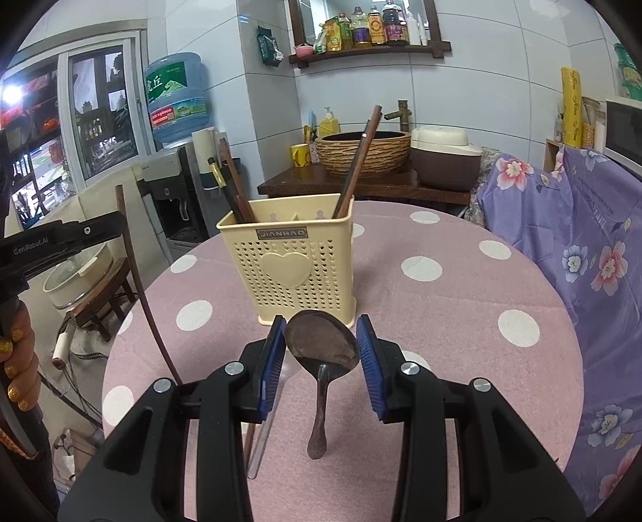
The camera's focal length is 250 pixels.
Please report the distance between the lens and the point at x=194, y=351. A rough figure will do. Approx. 297 millimetres
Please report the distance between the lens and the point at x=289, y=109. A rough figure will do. Approx. 1057 millimetres
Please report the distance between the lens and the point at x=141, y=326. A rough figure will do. Approx. 343 millimetres
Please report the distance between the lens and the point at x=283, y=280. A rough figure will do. Approx. 274 millimetres
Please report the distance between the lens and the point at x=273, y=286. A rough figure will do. Approx. 287 millimetres
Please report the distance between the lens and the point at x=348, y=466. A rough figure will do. Approx. 164 millimetres
